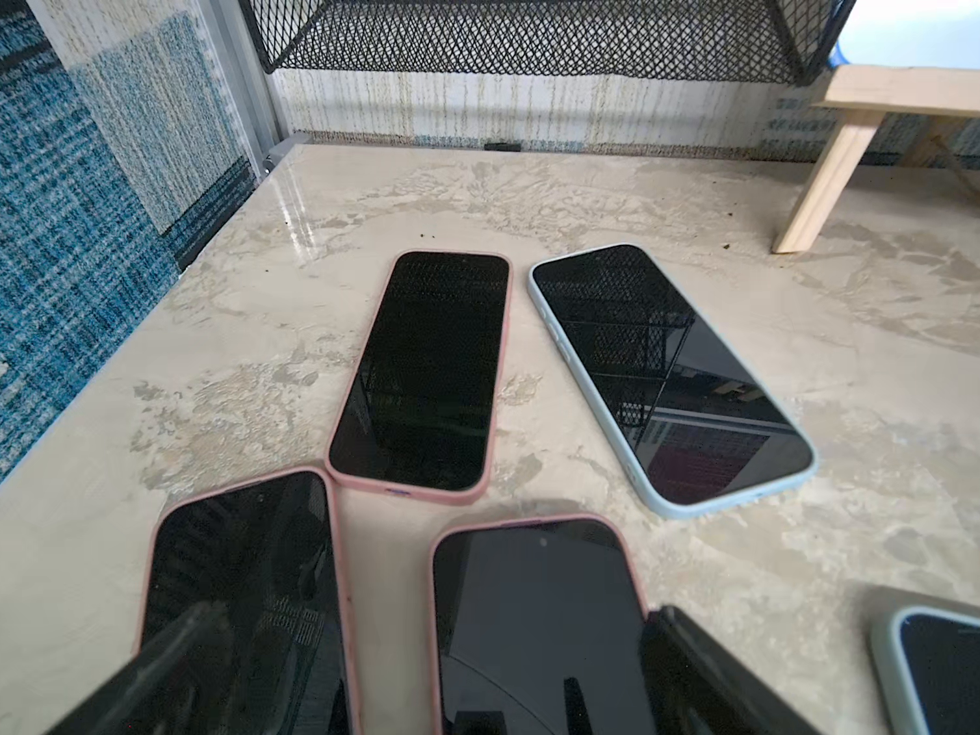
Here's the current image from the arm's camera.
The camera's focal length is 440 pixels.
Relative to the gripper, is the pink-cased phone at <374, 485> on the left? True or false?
true
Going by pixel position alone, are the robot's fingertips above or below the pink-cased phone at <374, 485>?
below
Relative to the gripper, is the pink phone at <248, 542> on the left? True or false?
true
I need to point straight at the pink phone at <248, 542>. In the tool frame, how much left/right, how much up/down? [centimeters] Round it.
left 7; down 4
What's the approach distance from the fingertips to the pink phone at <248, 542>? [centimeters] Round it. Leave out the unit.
6
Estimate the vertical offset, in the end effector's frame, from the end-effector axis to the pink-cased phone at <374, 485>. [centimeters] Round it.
down 3
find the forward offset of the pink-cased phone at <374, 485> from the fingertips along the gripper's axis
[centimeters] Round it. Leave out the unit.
8
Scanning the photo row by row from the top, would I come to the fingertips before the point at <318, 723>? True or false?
true
